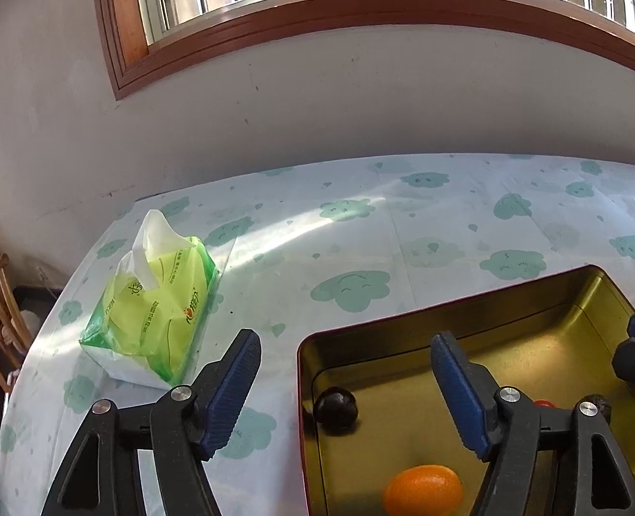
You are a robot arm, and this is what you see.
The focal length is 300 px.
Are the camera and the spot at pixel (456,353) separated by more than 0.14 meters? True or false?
false
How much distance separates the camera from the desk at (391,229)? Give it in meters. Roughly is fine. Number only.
0.31
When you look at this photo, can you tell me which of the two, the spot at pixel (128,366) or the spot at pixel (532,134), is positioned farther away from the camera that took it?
spot at pixel (532,134)
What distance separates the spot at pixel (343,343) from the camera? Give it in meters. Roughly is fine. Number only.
0.18
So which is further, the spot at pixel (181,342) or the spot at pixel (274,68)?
spot at pixel (274,68)
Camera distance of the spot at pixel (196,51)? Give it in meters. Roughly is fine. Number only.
0.45
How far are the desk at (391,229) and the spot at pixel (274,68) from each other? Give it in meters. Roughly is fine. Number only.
0.40
